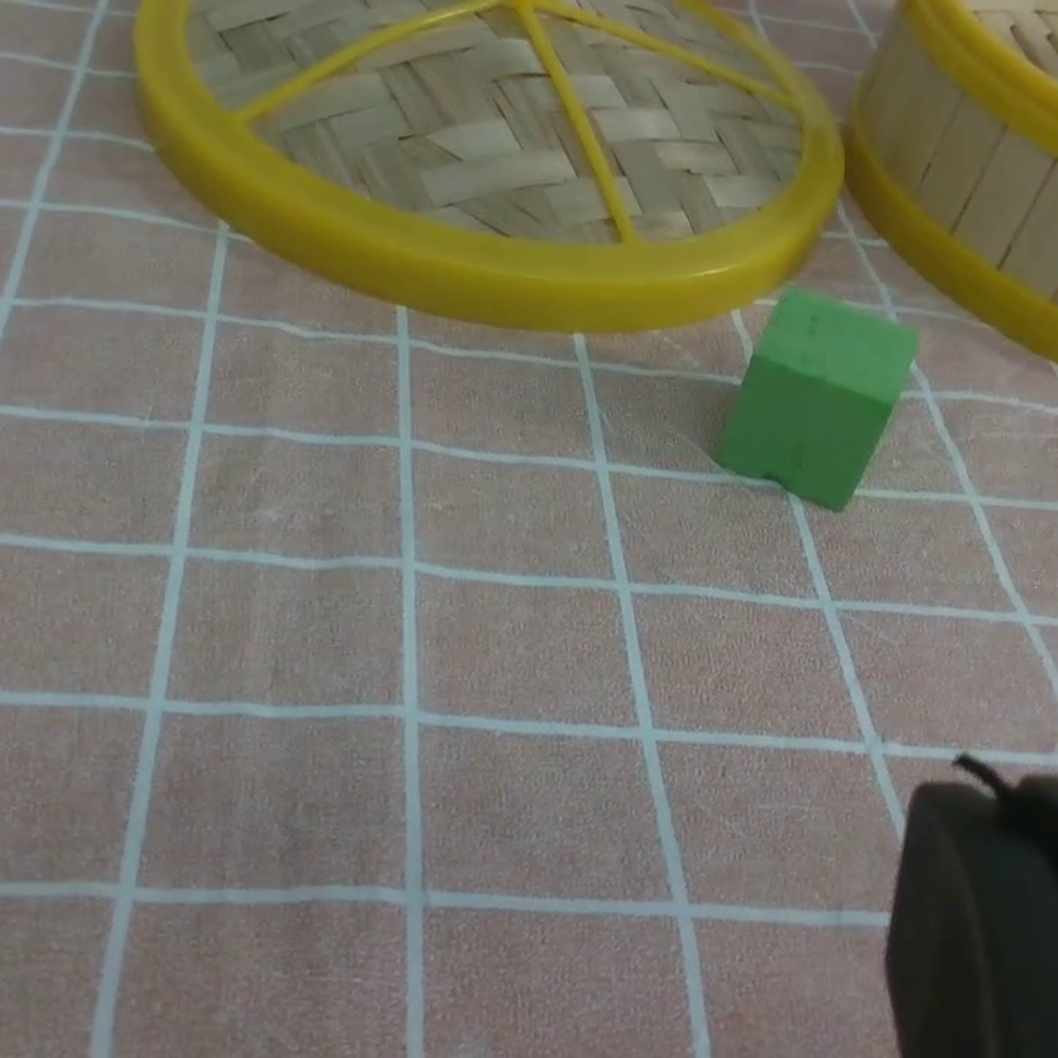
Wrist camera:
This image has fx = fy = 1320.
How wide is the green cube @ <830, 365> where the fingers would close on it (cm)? 3.4
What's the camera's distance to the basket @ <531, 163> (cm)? 36.7
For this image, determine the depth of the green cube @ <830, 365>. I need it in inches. 12.1
